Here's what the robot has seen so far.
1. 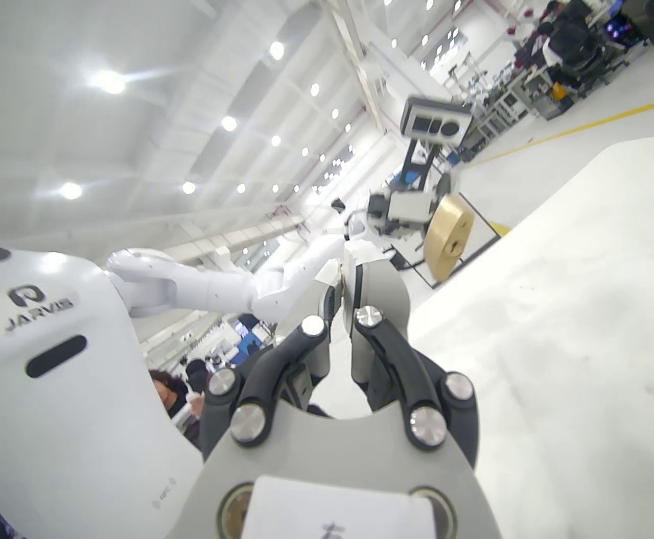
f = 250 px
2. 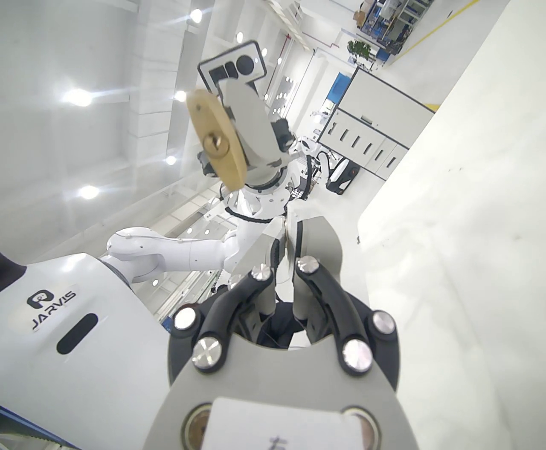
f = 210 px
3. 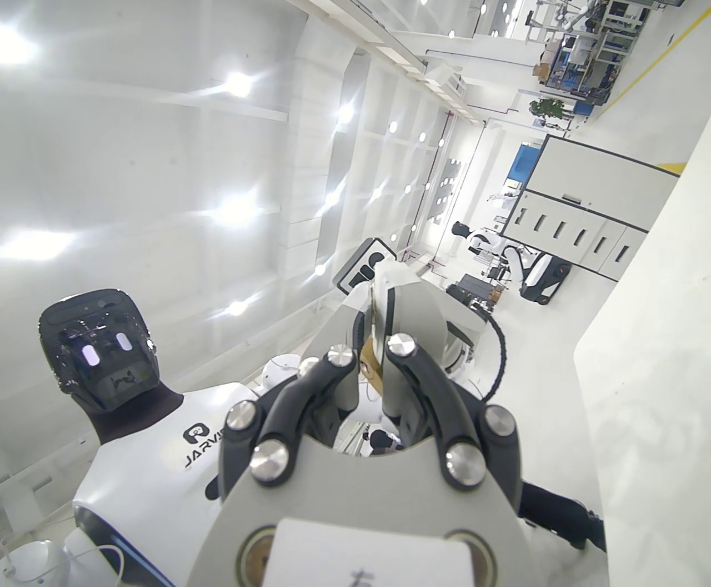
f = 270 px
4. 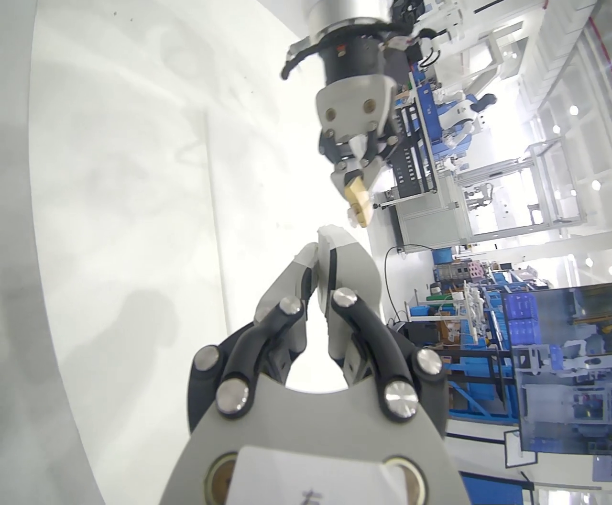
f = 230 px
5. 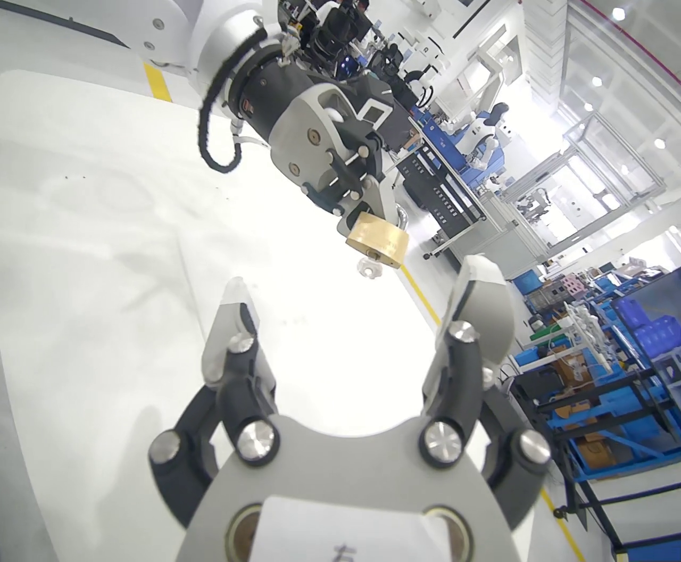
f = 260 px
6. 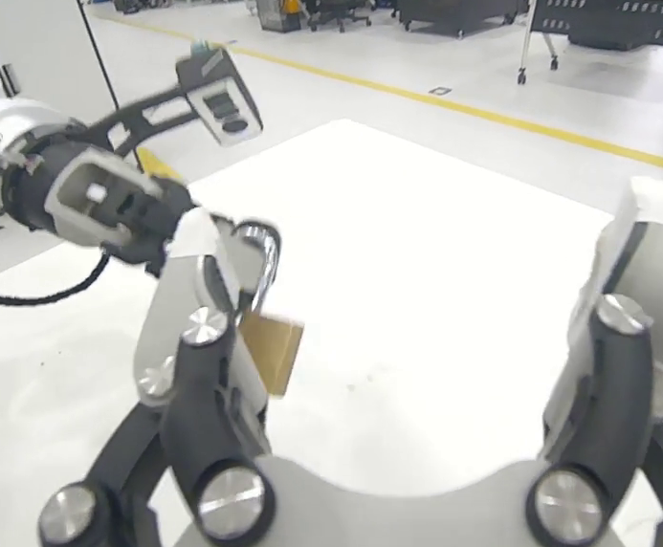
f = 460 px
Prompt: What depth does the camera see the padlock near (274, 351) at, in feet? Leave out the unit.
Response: 0.8

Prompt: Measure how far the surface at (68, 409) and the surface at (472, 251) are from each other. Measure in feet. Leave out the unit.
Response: 1.3

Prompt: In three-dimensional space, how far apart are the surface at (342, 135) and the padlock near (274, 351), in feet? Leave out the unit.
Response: 1.8

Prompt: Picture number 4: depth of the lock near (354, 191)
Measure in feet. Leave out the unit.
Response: 0.7

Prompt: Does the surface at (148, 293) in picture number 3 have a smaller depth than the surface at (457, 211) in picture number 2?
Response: No.

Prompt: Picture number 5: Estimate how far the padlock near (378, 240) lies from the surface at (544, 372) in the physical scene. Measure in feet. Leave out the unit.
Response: 7.9

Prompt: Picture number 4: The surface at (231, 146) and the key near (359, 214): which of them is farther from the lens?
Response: surface at (231, 146)

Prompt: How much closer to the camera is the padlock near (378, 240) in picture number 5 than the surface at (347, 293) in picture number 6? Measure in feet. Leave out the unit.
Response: 0.9

